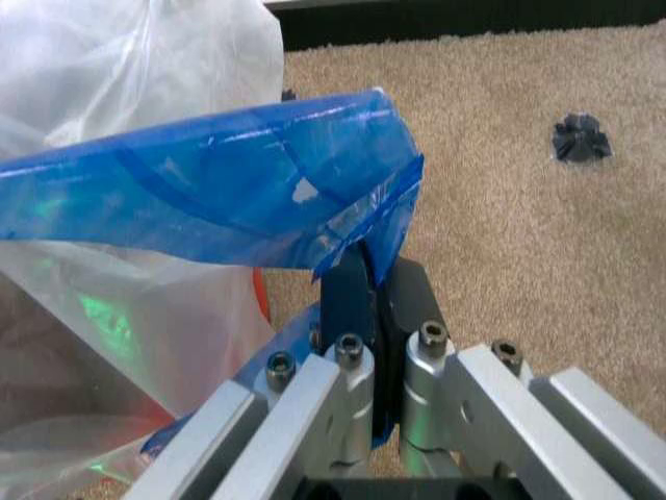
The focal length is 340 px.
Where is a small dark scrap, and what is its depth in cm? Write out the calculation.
Position in the image: (579, 143)
Endpoints: (553, 144), (600, 132)
Span in the image = sqrt((600 - 553)^2 + (144 - 132)^2) = 49 px
Real span: about 5.3 cm
Depth = focal length * real span / span in the image = 340 * 5.3 / 49 = 36.8 cm
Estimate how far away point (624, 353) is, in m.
0.292
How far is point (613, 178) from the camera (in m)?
0.357
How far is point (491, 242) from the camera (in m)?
0.342
